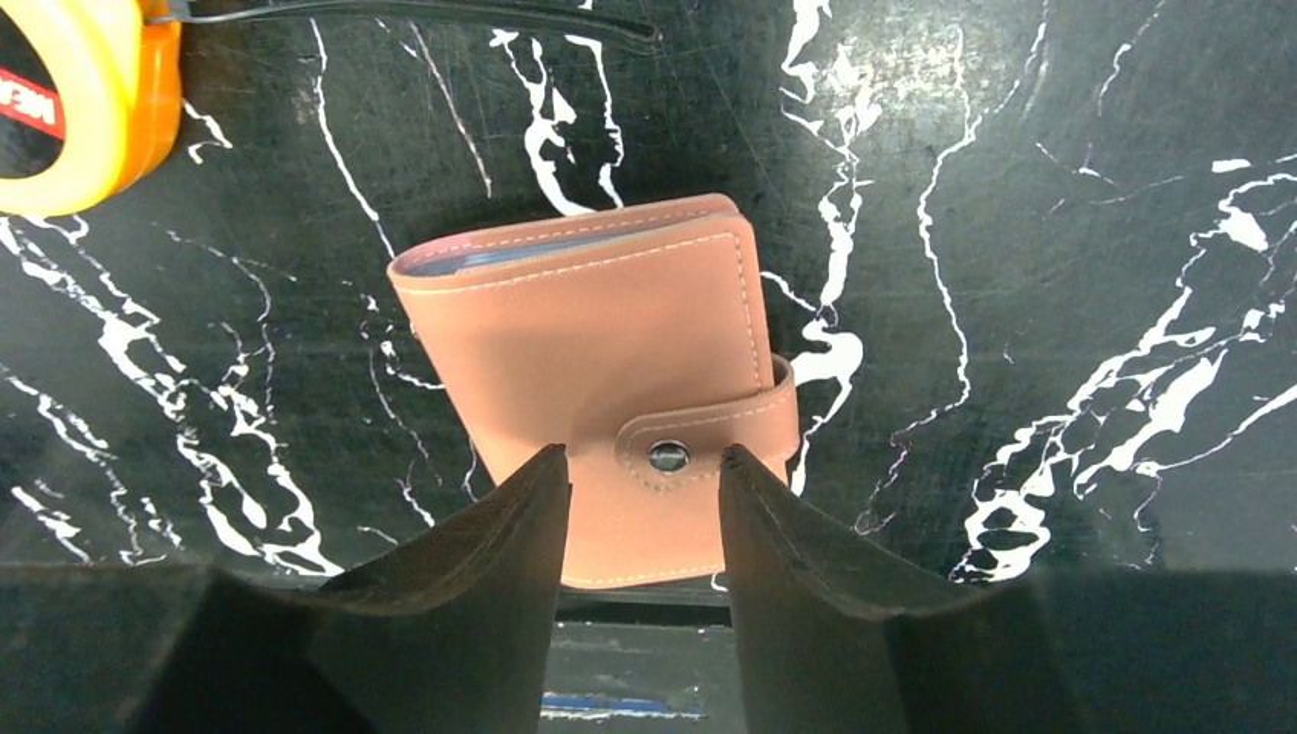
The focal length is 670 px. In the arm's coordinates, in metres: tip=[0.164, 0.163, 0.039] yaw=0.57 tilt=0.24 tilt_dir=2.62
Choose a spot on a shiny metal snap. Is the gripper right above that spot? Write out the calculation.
Shiny metal snap: at (669, 453)
Where the gripper would land: (642, 448)
Error right in the image ≈ 0.007 m
Error up in the image ≈ -0.001 m
Image right, in the arm's axes = (cos(yaw), sin(yaw)) = (cos(0.57), sin(0.57)) = (0.842, 0.540)
Image up, in the arm's axes = (-sin(yaw), cos(yaw)) = (-0.540, 0.842)
Move = error right × image right + error up × image up = 0.007 × (0.842, 0.540) + (-0.001) × (-0.540, 0.842) = (0.006, 0.003) m
New position = tip + move = (0.164, 0.163) + (0.006, 0.003) = (0.170, 0.166) m
Length of the move = √(0.006² + 0.003²) = 0.007 m
Lined up (within 0.02 m)? 0.007 < 0.02, so yes
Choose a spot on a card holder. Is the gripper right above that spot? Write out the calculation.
Card holder: at (589, 352)
Where the gripper would land: (642, 448)
Error right in the image ≈ -0.011 m
Error up in the image ≈ 0.026 m
Image right, in the arm's axes = (cos(yaw), sin(yaw)) = (cos(0.57), sin(0.57)) = (0.842, 0.540)
Image up, in the arm's axes = (-sin(yaw), cos(yaw)) = (-0.540, 0.842)
Move = error right × image right + error up × image up = -0.011 × (0.842, 0.540) + 0.026 × (-0.540, 0.842) = (-0.023, 0.016) m
New position = tip + move = (0.164, 0.163) + (-0.023, 0.016) = (0.141, 0.179) m
Length of the move = √((-0.023)² + 0.016²) = 0.028 m
Lined up (within 0.02 m)? 0.028 ≥ 0.02, so no
